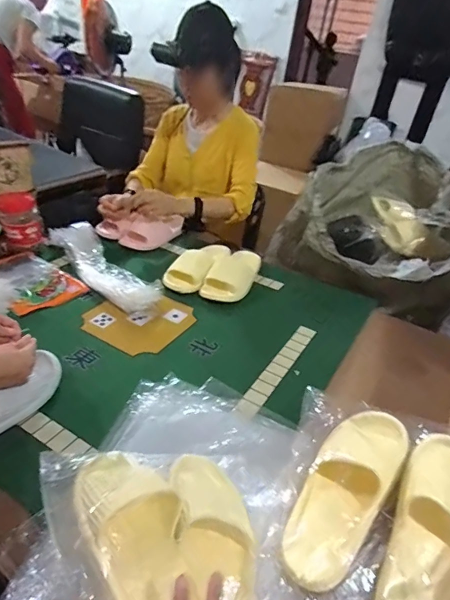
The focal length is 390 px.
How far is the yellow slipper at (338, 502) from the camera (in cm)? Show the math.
Opposite edges: (388, 413), (296, 585)
Physical size across the line of sight ≈ 26.1 cm
Apparent size = √((388 − 296)² + (585 − 413)²) = 195 px
Distance = focal length × physical size / apparent size = 390 × 26.1 / 195 = 52.2 cm
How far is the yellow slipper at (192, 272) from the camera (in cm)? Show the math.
Opposite edges: (216, 244), (175, 292)
Physical size across the line of sight ≈ 16.8 cm
Apparent size = √((216 − 175)² + (292 − 244)²) = 63 px
Distance = focal length × physical size / apparent size = 390 × 16.8 / 63 = 104.0 cm
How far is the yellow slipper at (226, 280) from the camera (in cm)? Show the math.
Opposite edges: (244, 250), (218, 302)
Physical size across the line of sight ≈ 15.6 cm
Apparent size = √((244 − 218)² + (302 − 250)²) = 58 px
Distance = focal length × physical size / apparent size = 390 × 15.6 / 58 = 104.9 cm
